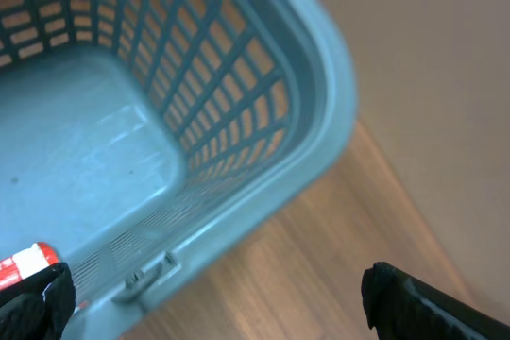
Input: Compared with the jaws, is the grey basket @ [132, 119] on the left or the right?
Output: Left.
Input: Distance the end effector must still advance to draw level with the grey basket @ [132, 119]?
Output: 30.0 cm.
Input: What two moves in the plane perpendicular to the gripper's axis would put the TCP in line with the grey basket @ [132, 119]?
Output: Left 11.2 cm and down 3.9 cm.
